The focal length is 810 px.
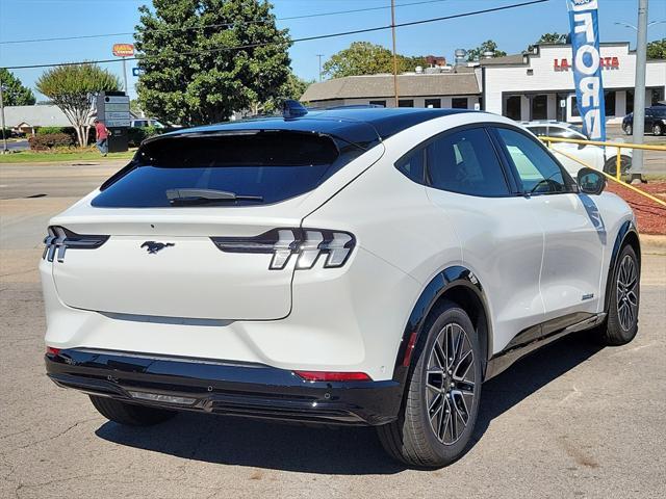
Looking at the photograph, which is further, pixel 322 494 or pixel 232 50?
pixel 232 50

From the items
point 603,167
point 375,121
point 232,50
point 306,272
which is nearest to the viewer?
point 306,272

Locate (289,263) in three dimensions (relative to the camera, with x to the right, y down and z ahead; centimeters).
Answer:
(-18, 6, 335)

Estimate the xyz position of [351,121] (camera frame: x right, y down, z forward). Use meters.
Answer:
(0.09, -0.66, 4.12)

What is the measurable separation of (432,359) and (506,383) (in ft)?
6.02

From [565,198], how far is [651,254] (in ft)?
18.9

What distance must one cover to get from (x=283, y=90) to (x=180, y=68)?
6234 millimetres

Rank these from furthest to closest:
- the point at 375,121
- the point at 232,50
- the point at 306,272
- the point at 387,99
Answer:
the point at 387,99, the point at 232,50, the point at 375,121, the point at 306,272

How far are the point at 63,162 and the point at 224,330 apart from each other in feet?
119

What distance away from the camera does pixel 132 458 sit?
4293mm

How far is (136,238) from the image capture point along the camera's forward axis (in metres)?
3.65

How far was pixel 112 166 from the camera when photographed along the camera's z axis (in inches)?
1294

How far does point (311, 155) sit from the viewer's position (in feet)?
12.4

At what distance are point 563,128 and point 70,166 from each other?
21.3 metres

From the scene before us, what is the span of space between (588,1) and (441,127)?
13449 millimetres

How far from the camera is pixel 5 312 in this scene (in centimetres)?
802

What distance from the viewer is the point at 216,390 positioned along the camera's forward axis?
3.47 metres

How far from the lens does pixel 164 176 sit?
4039 millimetres

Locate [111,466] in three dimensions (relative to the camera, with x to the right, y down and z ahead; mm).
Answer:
(-1152, 1131, 4195)

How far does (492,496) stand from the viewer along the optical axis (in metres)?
3.70

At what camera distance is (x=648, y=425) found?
179 inches

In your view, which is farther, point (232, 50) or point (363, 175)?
point (232, 50)

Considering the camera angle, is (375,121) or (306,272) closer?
(306,272)
